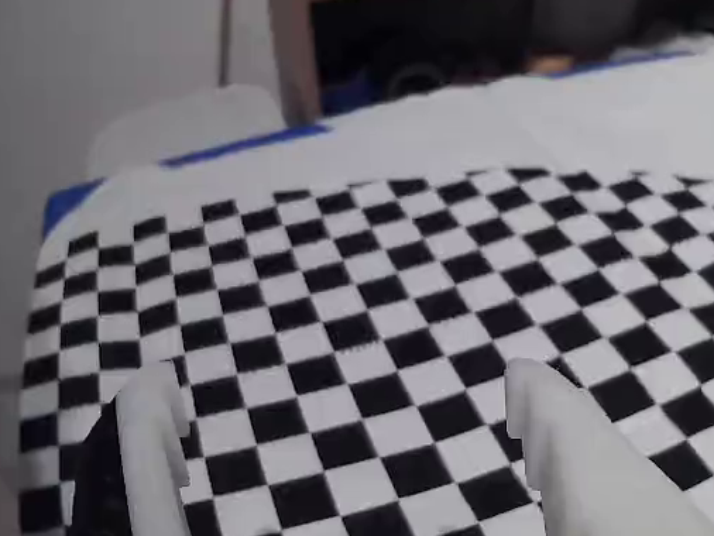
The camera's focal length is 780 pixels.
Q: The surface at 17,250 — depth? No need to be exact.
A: 49 inches.
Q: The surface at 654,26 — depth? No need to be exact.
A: 52 inches.
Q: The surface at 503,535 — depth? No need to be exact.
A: 9 inches.
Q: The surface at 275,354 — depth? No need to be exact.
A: 13 inches.
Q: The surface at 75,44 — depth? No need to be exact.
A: 43 inches.
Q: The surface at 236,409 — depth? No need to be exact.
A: 12 inches.
